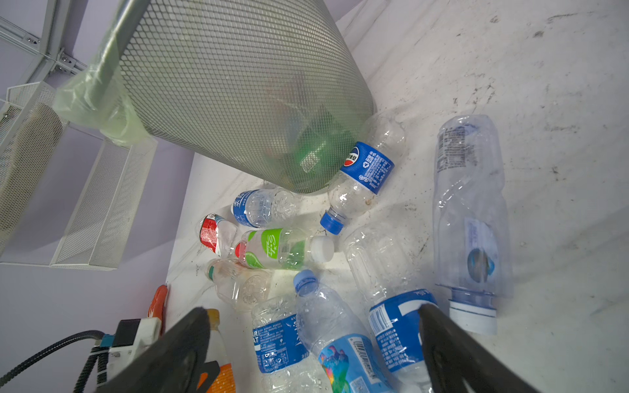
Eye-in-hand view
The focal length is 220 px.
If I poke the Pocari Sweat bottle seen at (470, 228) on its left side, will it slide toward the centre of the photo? No.
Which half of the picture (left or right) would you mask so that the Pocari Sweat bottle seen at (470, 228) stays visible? Left.
